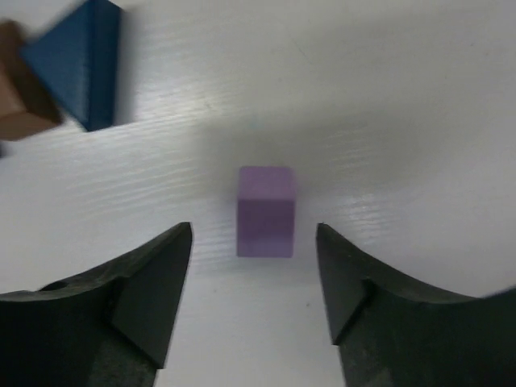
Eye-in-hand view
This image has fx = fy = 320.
If motion from the lavender block at (266, 213)'s position to the blue triangle's position continued one more equal step, would it end up to the left or right of the blue triangle?
Left.
Does a push to the right in the image carry the blue triangle away from or toward the lavender block at (266, 213)?
Toward.
Were the photo printed and hung upside down on a wall, which of the lavender block at (266, 213) or the brown-orange block at (29, 112) would be seen nearer the floor?
The brown-orange block.
